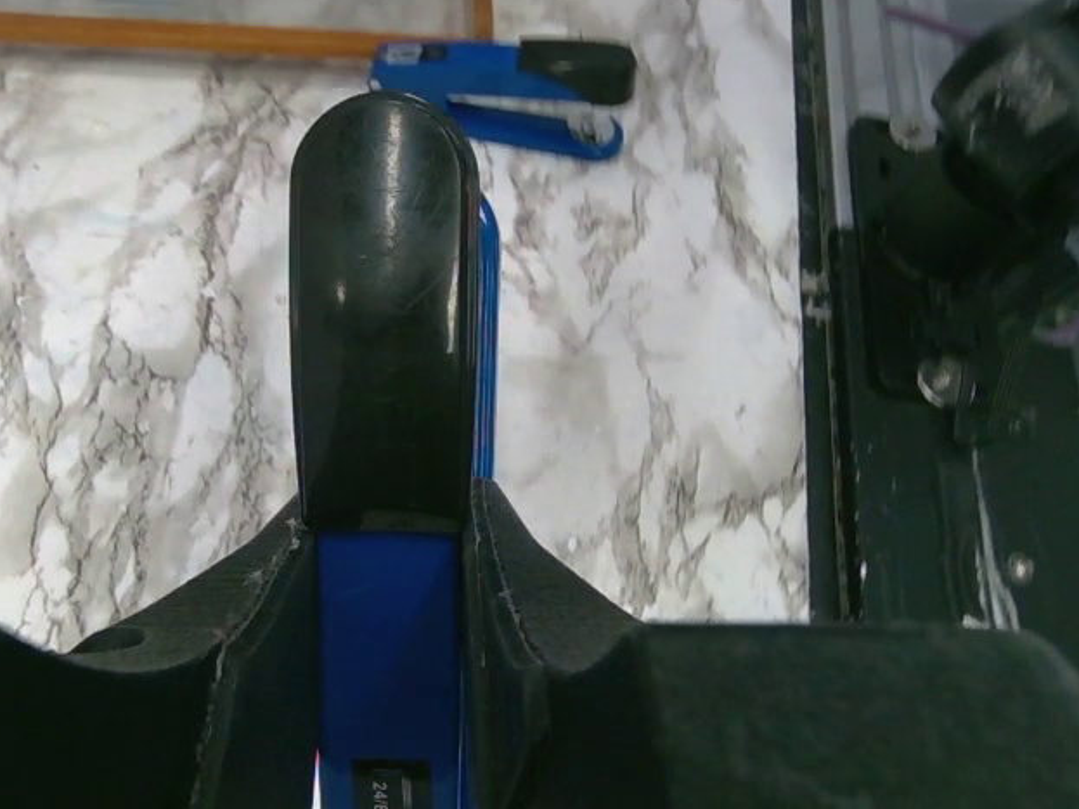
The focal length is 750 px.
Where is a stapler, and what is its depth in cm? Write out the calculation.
Pixel: (529, 94)
Edges: (372, 68), (621, 104)
Apparent size = sqrt((621 - 372)^2 + (104 - 68)^2) = 252 px
Actual size: about 15.0 cm
Distance from the camera = focal length * actual size / apparent size = 750 * 15.0 / 252 = 44.6 cm
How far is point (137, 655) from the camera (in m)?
0.066
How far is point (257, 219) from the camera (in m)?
0.404
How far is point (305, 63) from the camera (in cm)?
45.7
